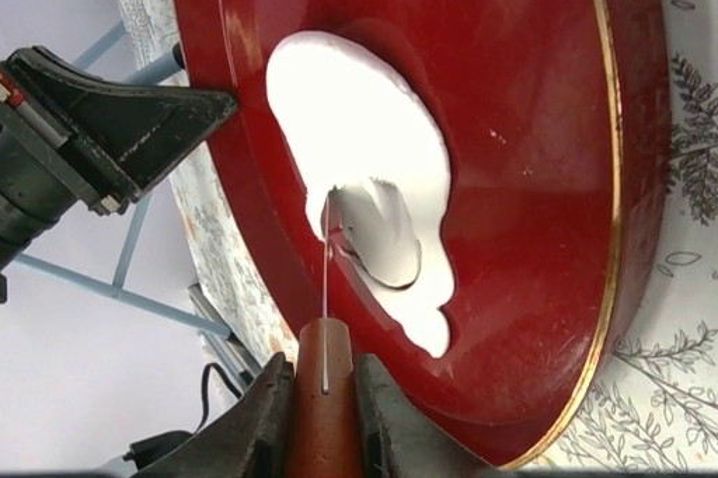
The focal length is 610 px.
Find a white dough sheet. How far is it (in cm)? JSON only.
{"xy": [362, 136], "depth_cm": 23.1}
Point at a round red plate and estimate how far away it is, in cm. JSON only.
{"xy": [515, 31], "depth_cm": 16.0}
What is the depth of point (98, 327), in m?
0.811
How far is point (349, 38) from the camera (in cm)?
23.3
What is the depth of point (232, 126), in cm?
37.2
